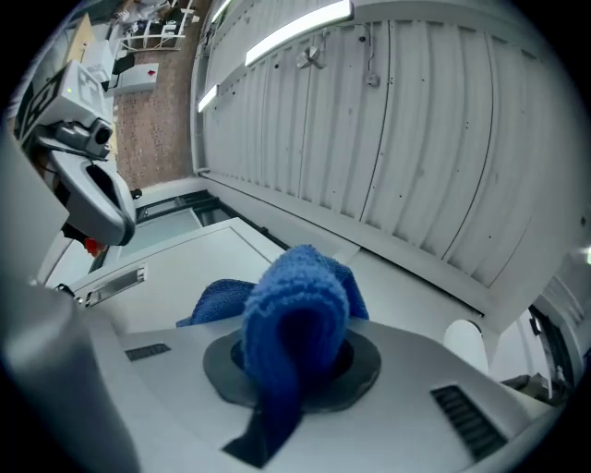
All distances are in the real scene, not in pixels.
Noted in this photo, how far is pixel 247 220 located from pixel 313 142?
130.7 cm

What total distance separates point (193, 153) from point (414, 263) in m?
5.09

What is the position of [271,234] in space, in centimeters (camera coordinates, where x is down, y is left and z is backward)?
(-2.1, 29.0, -161.4)

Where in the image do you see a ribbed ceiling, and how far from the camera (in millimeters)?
[389, 128], 727 millimeters

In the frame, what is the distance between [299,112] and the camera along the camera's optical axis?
1.15m

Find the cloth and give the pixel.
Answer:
(298,310)

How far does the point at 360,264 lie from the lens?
2.815 ft

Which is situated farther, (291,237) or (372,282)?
(291,237)

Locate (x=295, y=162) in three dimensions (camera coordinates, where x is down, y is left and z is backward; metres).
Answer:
(-0.809, 0.019, -1.423)

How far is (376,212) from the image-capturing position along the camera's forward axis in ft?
3.40

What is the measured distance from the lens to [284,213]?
1.38 metres

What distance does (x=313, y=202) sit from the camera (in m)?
1.43

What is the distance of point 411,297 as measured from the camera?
63.1 centimetres

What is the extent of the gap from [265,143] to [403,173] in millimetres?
1637

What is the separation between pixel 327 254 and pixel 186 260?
1043 mm

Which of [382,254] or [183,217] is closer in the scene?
[382,254]

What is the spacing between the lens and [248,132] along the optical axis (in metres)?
1.78

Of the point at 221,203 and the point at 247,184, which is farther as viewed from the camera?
the point at 221,203

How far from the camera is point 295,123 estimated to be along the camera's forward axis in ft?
4.04
